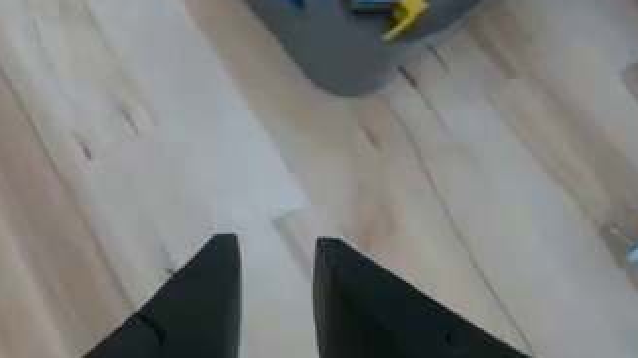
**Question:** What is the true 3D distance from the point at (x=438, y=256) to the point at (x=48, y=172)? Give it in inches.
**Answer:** 7.6in

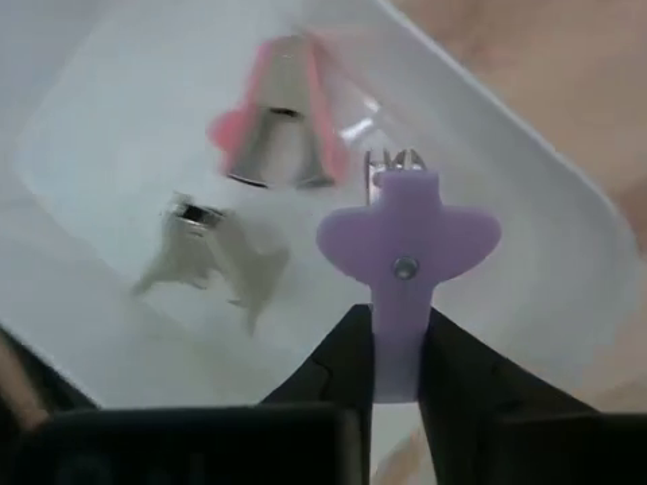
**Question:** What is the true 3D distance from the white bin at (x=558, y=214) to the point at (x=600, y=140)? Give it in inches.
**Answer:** 1.2in

